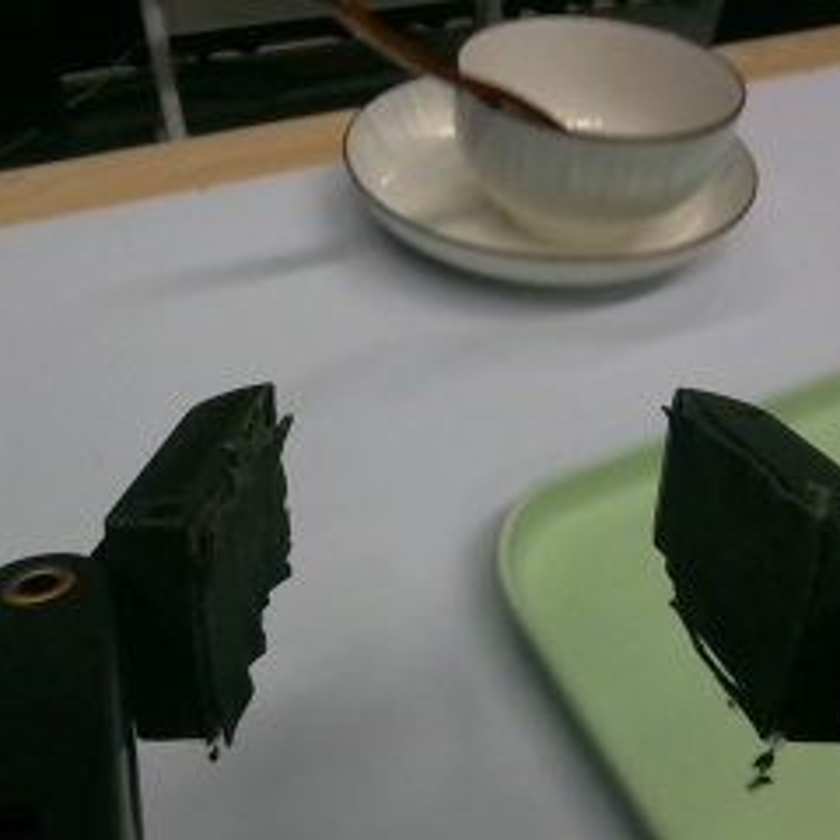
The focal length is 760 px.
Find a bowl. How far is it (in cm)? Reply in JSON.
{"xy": [642, 92], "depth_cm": 32.9}
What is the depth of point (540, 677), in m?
0.20
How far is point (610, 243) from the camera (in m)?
0.31
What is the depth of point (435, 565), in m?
0.22
